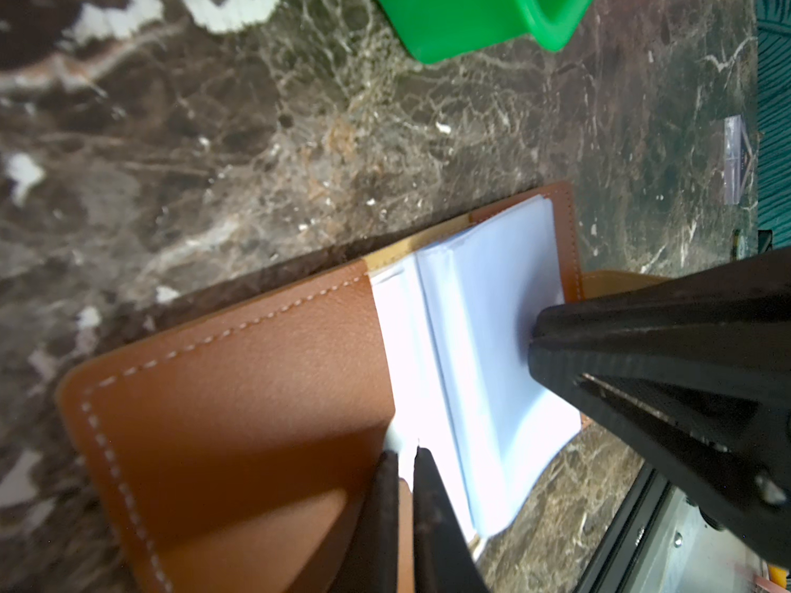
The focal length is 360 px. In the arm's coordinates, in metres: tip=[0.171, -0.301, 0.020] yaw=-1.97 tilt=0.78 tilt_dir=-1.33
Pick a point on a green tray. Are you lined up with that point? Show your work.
Green tray: at (460, 5)
Where the gripper would land if lowered straight down: (379, 455)
Gap right in the image ≈ 0.002 m
Gap up in the image ≈ 0.103 m
Image right, in the arm's axes = (cos(yaw), sin(yaw)) = (cos(-1.97), sin(-1.97)) = (-0.389, -0.921)
Image up, in the arm's axes = (-sin(yaw), cos(yaw)) = (0.921, -0.389)
Move = gap right * image right + gap up * image up = 0.002 * (-0.389, -0.921) + 0.103 * (0.921, -0.389) = (0.094, -0.042) m
New position = tip + move = (0.171, -0.301) + (0.094, -0.042) = (0.265, -0.343) m
Length of the move = sqrt(0.094^2 + (-0.042)^2) = 0.103 m
Lined up (within 0.02 m)? 0.103 >= 0.02, so no
